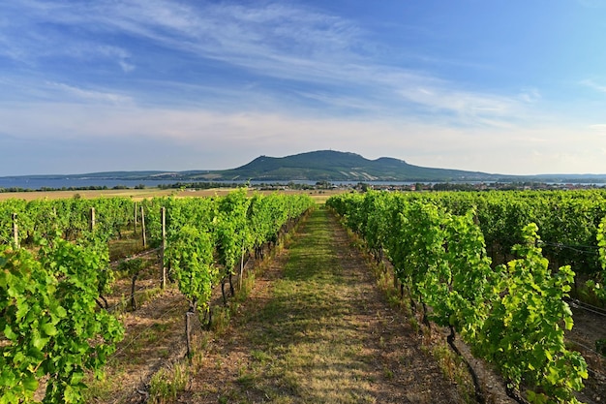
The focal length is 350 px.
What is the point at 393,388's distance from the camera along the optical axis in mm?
5934

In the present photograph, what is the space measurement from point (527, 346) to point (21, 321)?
5408 mm

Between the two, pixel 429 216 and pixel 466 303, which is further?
pixel 429 216

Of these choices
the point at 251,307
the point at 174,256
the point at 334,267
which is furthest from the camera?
the point at 334,267

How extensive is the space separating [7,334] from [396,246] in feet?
26.1

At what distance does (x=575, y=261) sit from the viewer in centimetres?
1039

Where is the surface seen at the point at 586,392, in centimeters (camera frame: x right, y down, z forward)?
(466, 314, 577)

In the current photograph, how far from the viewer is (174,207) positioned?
14.1m

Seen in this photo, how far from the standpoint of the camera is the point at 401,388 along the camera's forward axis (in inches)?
234

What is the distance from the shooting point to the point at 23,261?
3279mm

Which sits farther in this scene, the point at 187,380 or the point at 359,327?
the point at 359,327

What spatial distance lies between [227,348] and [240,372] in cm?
109

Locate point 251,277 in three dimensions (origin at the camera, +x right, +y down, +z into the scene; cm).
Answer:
(-177, 258, 1197)

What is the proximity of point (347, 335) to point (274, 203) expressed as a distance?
1099 centimetres

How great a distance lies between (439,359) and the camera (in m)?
6.72

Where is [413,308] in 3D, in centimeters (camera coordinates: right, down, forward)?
(288, 276, 909)

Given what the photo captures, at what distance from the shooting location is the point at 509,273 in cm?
536

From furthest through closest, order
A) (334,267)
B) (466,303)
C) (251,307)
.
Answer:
(334,267)
(251,307)
(466,303)

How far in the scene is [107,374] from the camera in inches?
246

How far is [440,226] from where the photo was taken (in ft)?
29.0

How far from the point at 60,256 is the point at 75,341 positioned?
1092mm

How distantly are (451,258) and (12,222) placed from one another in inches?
759
